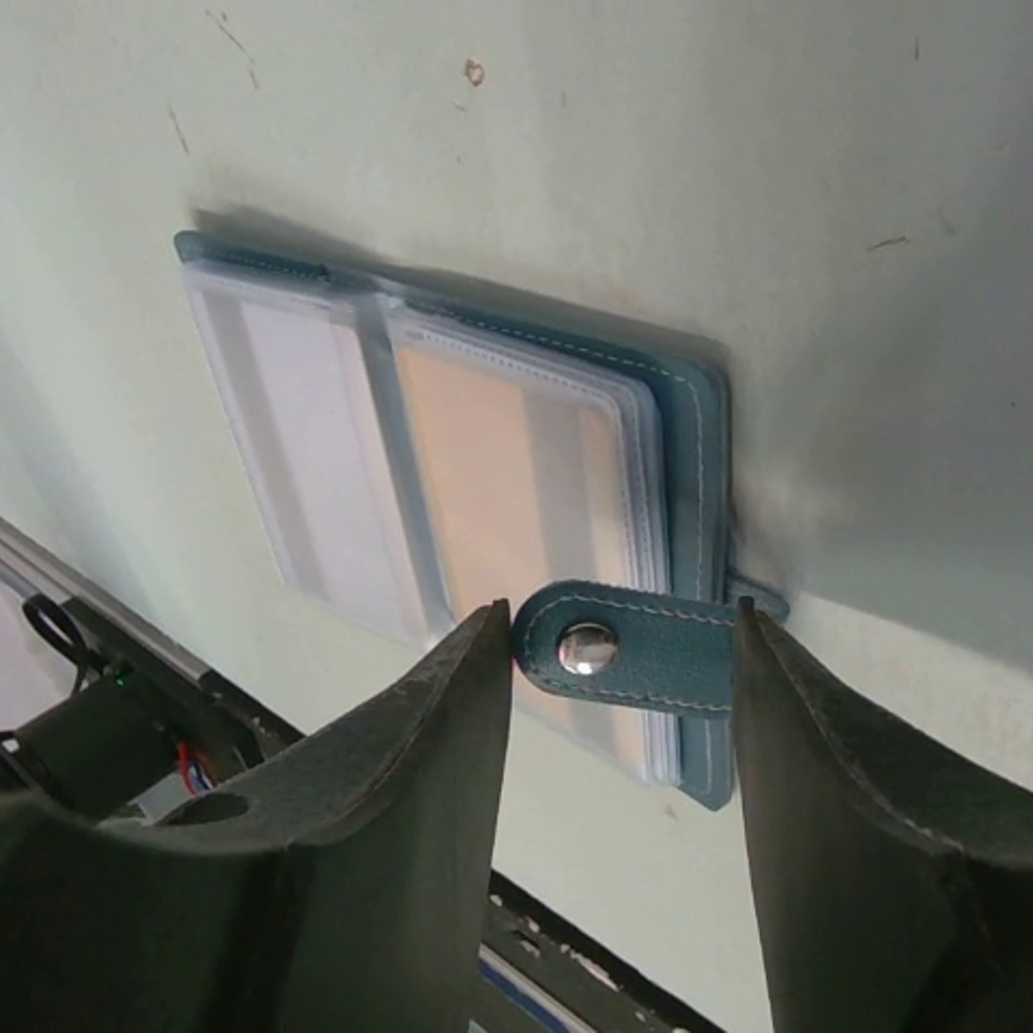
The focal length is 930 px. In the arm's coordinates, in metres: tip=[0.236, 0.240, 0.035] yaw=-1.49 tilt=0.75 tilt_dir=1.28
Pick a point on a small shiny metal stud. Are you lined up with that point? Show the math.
Small shiny metal stud: pixel (586, 644)
Where the gripper would land if it went straight down: (619, 622)
Offset right in the image ≈ -0.003 m
Offset up in the image ≈ -0.003 m
Image right, in the arm's axes = (cos(yaw), sin(yaw)) = (cos(-1.49), sin(-1.49)) = (0.081, -0.997)
Image up, in the arm's axes = (-sin(yaw), cos(yaw)) = (0.997, 0.081)
Move = offset right · image right + offset up · image up = -0.003 · (0.081, -0.997) + (-0.003) · (0.997, 0.081) = (-0.003, 0.003) m
Goal = tip + move = (0.236, 0.240) + (-0.003, 0.003) = (0.233, 0.243) m
Length of the move = √((-0.003)² + 0.003²) = 0.004 m
Lined up (within 0.02 m)? 0.004 < 0.02, so yes
